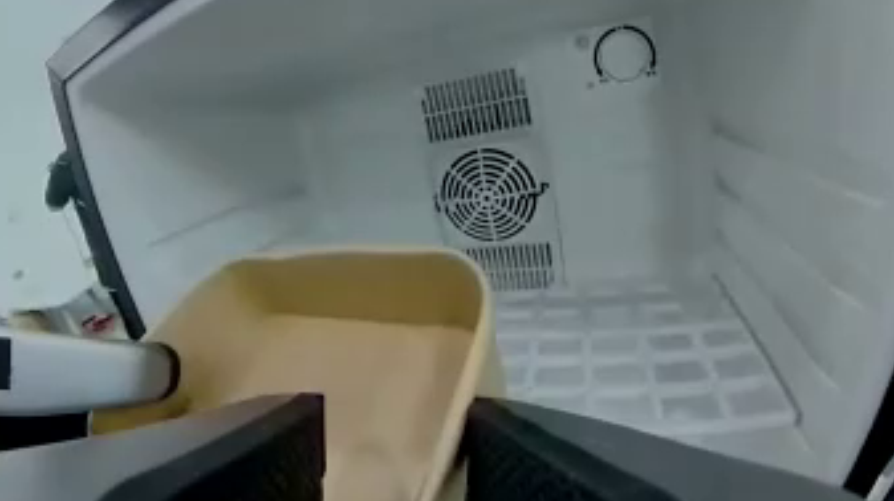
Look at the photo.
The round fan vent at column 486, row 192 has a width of 82 mm.
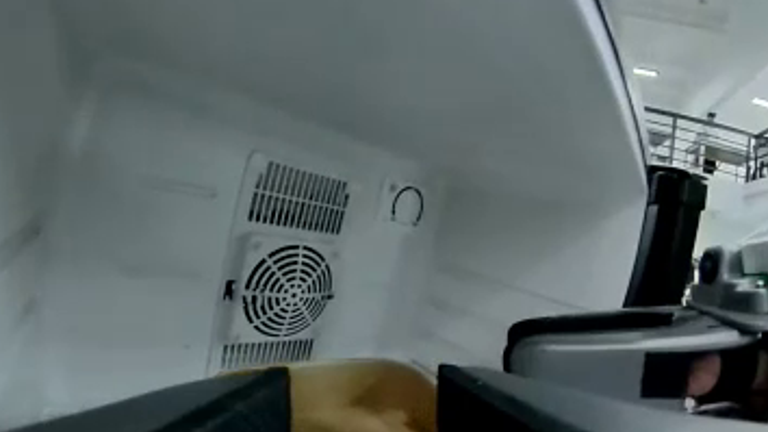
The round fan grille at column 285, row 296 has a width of 81 mm.
